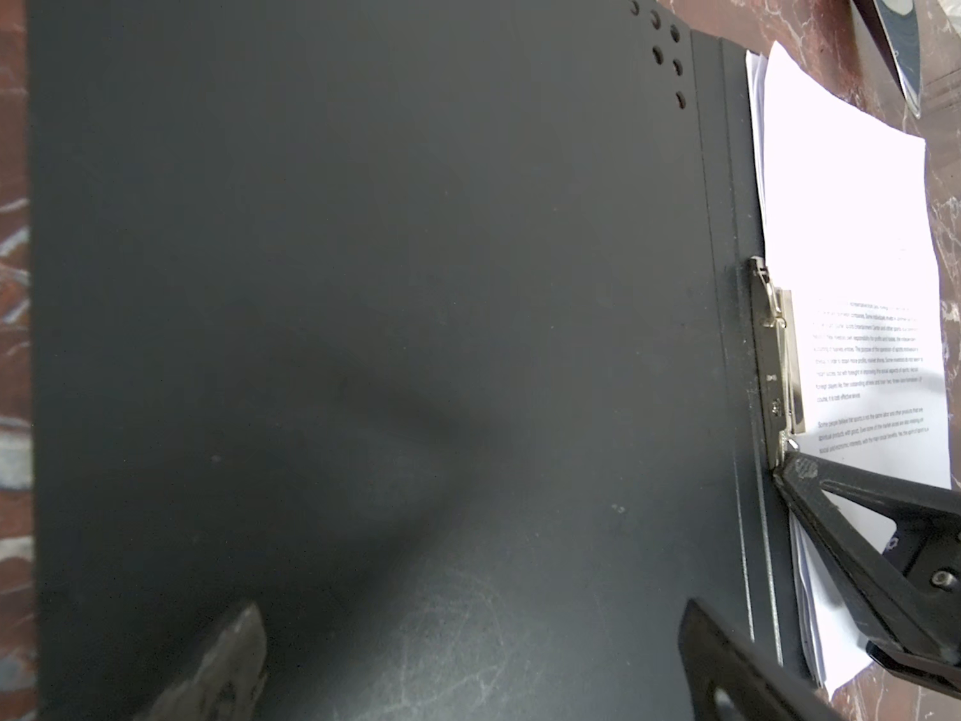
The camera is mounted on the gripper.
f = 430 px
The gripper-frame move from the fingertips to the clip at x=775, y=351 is 6.1 inches right, 0.2 inches up and 5.1 inches forward.
